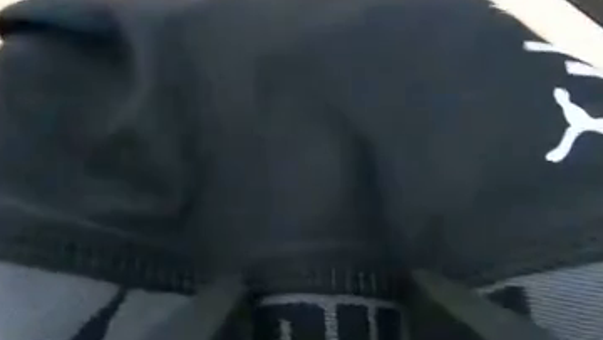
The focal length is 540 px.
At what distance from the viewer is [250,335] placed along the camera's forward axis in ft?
0.33

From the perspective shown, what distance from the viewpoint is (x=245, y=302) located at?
9.5 centimetres

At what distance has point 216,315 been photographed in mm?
80

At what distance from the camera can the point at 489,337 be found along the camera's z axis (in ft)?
0.24
